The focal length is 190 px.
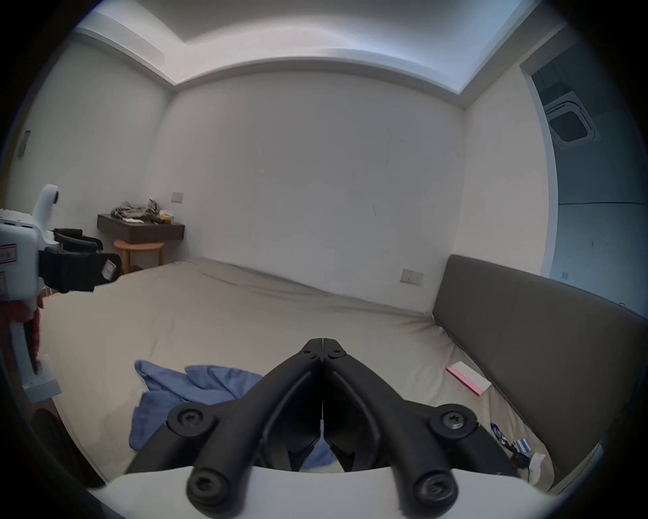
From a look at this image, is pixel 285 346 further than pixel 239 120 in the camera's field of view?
No

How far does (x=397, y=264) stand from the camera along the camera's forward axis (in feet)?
4.42

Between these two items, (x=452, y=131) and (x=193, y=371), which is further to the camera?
(x=452, y=131)

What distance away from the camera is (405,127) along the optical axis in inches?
46.77

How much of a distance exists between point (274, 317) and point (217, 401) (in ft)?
1.73

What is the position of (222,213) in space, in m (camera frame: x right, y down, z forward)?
(-0.848, -0.387, 1.424)

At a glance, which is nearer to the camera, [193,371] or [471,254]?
[193,371]

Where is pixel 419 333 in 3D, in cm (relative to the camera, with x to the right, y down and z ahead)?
(56.3, 43.3, 98.5)

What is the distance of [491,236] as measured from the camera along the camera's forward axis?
0.86 m

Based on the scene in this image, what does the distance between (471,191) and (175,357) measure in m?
1.89

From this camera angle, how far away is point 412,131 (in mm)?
1187

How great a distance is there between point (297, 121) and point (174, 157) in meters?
1.33

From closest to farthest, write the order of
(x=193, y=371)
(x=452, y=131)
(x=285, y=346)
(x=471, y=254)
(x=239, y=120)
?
(x=193, y=371) < (x=285, y=346) < (x=471, y=254) < (x=452, y=131) < (x=239, y=120)

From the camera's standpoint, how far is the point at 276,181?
1348 mm

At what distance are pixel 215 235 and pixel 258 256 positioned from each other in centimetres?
45.1

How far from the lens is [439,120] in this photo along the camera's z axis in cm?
113.6

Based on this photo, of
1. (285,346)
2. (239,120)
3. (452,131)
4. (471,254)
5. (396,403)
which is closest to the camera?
(396,403)

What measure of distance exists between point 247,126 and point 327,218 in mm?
1080

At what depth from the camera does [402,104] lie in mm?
1153

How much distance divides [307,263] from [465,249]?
3.830 ft

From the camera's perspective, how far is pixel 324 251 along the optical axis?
138.9cm

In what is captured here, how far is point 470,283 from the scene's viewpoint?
919 mm

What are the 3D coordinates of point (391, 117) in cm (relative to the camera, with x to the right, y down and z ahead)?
(53.3, -112.6, 118.6)
